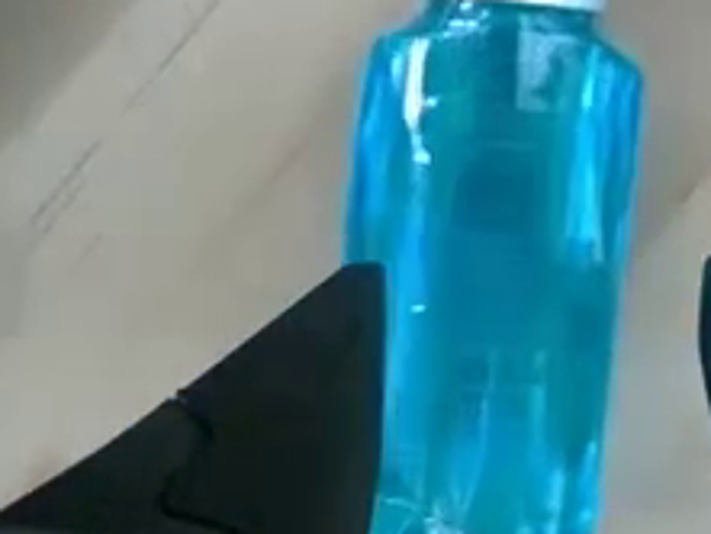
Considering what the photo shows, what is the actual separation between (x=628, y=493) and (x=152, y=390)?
0.069 metres

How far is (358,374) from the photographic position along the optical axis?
3.50 inches

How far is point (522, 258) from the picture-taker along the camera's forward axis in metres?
0.124

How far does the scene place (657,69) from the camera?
139 millimetres

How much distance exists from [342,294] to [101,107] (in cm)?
5.8

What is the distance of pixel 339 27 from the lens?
138 mm

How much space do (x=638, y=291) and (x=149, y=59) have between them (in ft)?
0.243

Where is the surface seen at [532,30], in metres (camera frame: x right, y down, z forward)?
(0.021, -0.028, 0.120)

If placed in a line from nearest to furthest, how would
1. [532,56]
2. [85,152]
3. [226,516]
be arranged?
[226,516] < [532,56] < [85,152]

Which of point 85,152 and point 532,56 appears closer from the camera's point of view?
point 532,56

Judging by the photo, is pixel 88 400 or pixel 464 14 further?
pixel 88 400

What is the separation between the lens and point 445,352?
0.126 m

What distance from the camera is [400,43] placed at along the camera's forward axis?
12.5cm

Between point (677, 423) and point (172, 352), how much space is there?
0.072 m

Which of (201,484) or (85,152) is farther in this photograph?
(85,152)

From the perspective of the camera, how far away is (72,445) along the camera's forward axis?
0.496 ft

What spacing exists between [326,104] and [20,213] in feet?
0.141

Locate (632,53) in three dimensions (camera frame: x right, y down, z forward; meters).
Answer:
(0.038, -0.029, 0.139)

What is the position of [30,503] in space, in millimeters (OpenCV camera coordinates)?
(-19, 14, 67)

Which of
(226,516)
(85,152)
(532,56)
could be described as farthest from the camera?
(85,152)

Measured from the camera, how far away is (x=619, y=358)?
149 millimetres

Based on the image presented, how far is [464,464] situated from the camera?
0.419 ft
